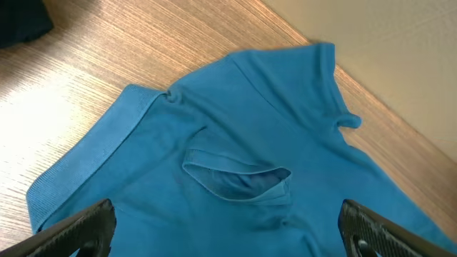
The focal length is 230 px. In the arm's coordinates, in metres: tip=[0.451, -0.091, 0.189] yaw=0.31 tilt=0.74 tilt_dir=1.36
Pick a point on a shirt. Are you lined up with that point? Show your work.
Shirt: at (235, 113)
Where the gripper would land if lowered straight down: (159, 183)
Gap right in the picture ~ 0.099 m
Gap up in the picture ~ 0.094 m
Picture right, in the arm's axes = (cos(yaw), sin(yaw)) = (cos(0.31), sin(0.31)) = (0.952, 0.305)
Picture up, in the arm's axes = (-sin(yaw), cos(yaw)) = (-0.305, 0.952)
Move = gap right * picture right + gap up * picture up = 0.099 * (0.952, 0.305) + 0.094 * (-0.305, 0.952) = (0.066, 0.120) m
Target = tip + move = (0.451, -0.091) + (0.066, 0.120) = (0.517, 0.029) m
Distance to move = sqrt(0.066**2 + 0.120**2) = 0.137 m
Lined up (within 0.02 m)? 0.137 >= 0.02, so no
